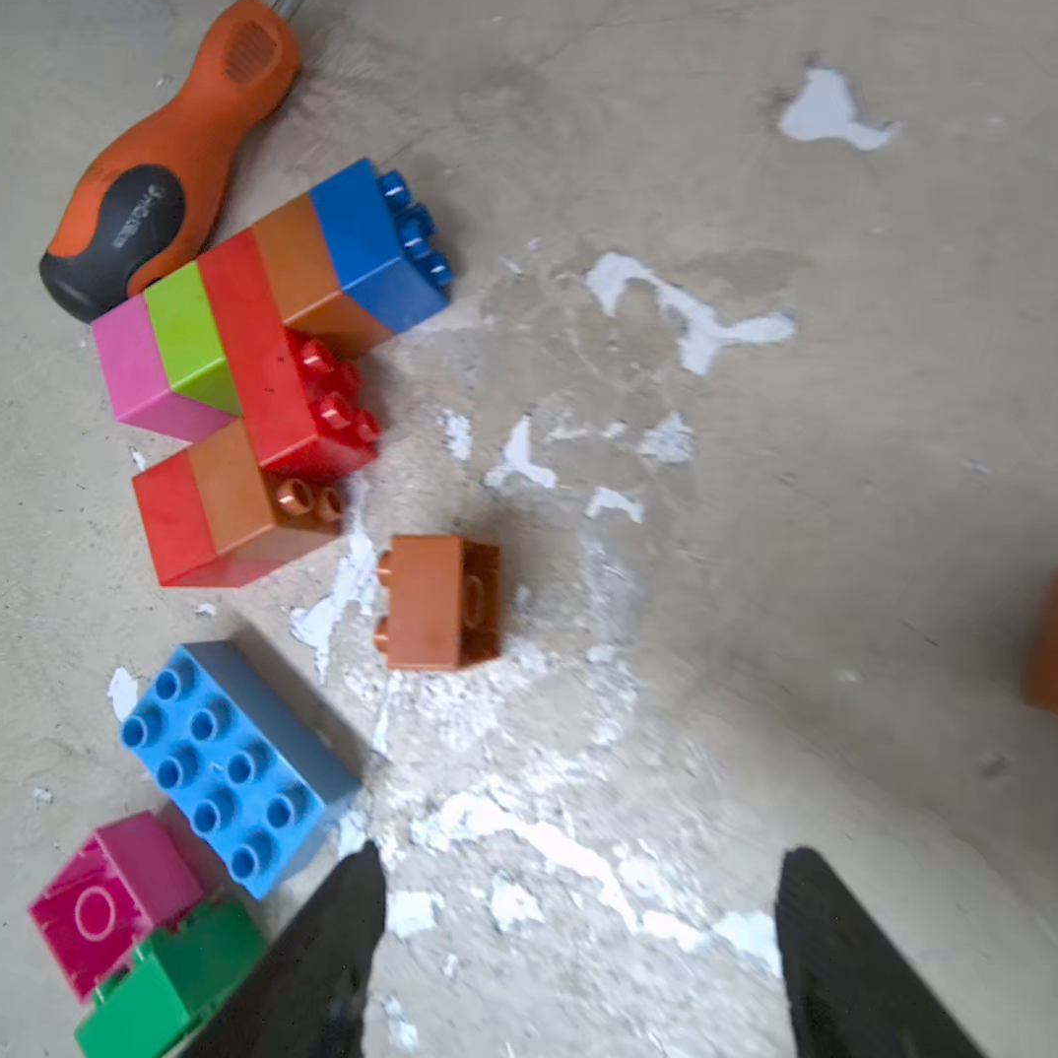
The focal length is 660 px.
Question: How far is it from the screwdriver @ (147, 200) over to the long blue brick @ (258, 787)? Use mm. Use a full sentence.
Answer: The direct distance between the screwdriver @ (147, 200) and the long blue brick @ (258, 787) works out to 166 mm.

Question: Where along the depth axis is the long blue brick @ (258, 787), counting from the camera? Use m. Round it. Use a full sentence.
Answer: In this image, the depth of the long blue brick @ (258, 787) is roughly 0.18 m.

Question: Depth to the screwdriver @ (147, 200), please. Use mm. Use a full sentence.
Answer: The estimated depth of the screwdriver @ (147, 200) from the camera is 202 mm.

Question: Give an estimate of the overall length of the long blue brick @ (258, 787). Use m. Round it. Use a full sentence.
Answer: The maximum extent of the long blue brick @ (258, 787) is roughly 0.06 m.

